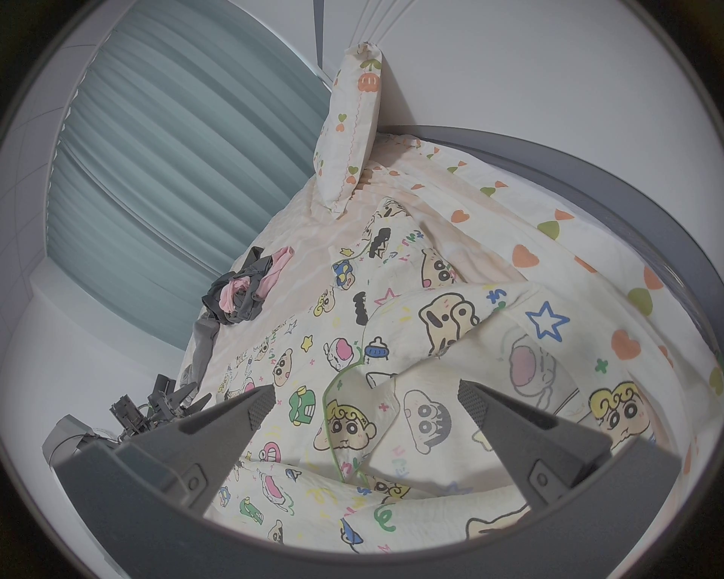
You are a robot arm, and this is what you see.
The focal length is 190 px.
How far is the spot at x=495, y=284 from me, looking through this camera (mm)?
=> 110 millimetres
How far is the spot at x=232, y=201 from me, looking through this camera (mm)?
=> 1220 millimetres
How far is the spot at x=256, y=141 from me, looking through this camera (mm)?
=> 1010 millimetres
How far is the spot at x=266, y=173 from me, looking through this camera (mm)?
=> 1173 millimetres
